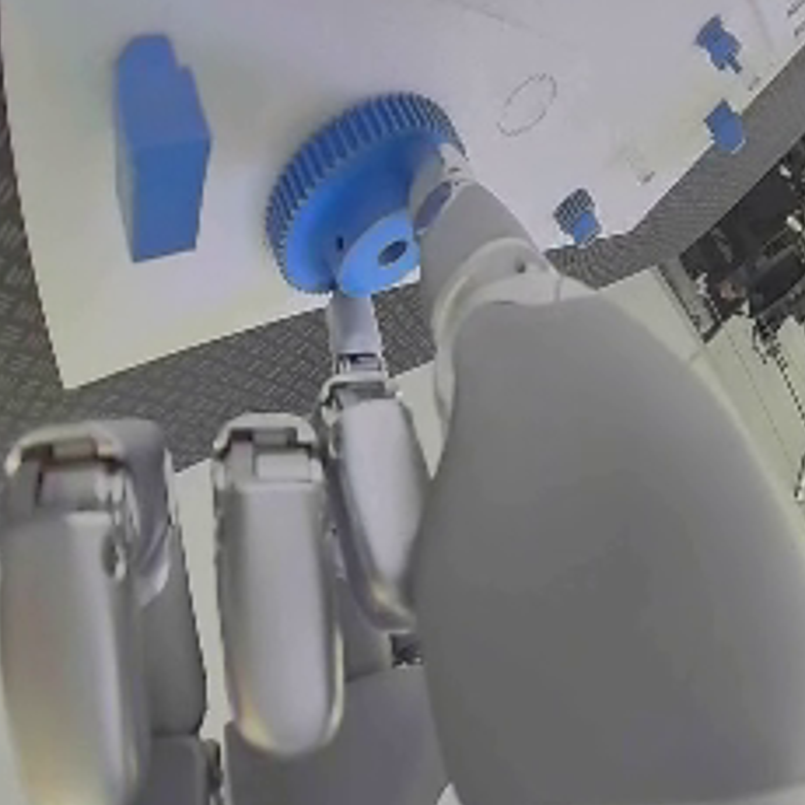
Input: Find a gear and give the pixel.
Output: (358,197)
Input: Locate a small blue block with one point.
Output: (162,141)
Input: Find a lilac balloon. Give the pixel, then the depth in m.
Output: No lilac balloon in this image.
